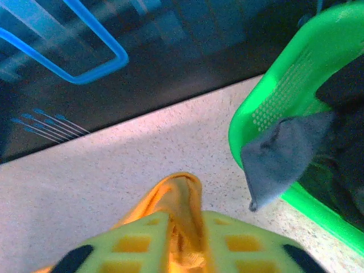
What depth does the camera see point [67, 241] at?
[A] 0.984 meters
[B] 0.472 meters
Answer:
[B] 0.472 meters
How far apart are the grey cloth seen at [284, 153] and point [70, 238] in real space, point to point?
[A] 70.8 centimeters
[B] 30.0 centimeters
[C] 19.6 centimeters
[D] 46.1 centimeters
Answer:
[D] 46.1 centimeters
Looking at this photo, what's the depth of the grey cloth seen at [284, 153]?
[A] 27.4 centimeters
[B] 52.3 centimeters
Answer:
[A] 27.4 centimeters
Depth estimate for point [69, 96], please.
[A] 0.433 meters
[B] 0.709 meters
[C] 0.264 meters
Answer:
[A] 0.433 meters
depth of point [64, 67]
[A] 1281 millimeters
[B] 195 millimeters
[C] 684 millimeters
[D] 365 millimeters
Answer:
[D] 365 millimeters
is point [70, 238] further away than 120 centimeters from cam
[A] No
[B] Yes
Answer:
[A] No
